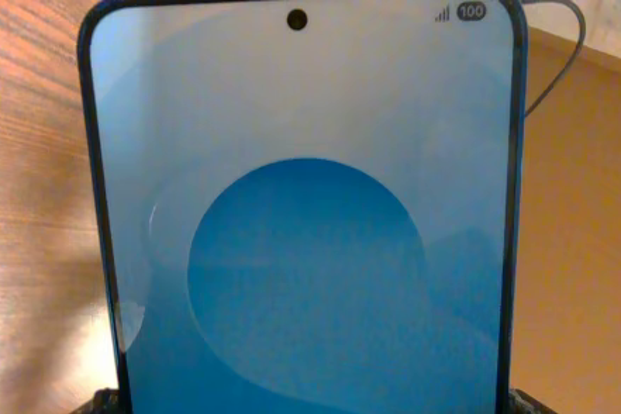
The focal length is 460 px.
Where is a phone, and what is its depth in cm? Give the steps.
Position in the image: (306, 124)
Endpoints: (103, 253), (514, 253)
Size in pixels = 514 - 103 = 411 px
Actual size ~ 7.5 cm
Distance = focal length * actual size / size in pixels = 460 * 7.5 / 411 = 8.4 cm
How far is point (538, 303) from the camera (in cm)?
74.0
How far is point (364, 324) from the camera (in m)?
0.085
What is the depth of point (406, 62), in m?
0.075
